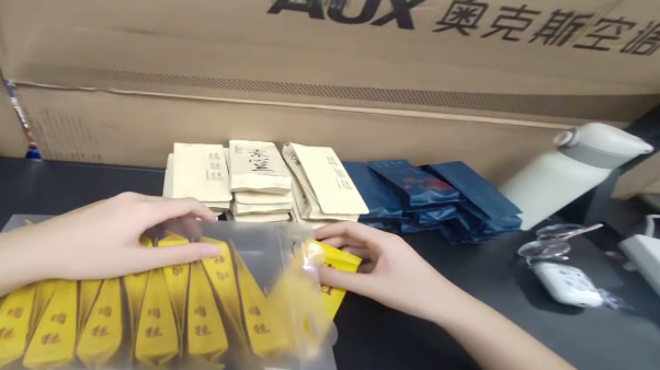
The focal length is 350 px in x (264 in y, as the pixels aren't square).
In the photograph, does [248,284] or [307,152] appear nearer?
[248,284]

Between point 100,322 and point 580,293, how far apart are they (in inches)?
17.28

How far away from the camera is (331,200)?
34.6cm

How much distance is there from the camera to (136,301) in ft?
0.653

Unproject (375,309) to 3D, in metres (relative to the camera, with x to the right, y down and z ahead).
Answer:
(0.033, 0.133, 0.293)

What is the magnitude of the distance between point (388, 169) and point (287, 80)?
0.184m

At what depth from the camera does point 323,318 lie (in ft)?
0.781

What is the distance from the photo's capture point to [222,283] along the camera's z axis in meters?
0.233

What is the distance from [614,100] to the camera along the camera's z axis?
0.481m

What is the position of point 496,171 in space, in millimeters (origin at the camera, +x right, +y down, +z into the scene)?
(212, -24, 532)

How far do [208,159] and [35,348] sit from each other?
9.95 inches

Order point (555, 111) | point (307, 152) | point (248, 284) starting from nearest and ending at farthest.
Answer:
point (248, 284) < point (307, 152) < point (555, 111)

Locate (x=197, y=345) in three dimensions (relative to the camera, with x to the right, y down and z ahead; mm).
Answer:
(-77, 125, 189)

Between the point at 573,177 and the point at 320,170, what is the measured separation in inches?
10.74

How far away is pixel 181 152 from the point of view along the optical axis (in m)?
0.353

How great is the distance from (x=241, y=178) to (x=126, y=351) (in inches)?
7.42

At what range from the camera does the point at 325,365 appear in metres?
0.219

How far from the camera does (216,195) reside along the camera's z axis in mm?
306

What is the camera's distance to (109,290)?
200mm

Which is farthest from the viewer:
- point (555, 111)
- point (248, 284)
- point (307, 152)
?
point (555, 111)

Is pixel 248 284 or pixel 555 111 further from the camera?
pixel 555 111

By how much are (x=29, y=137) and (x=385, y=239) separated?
40.5cm
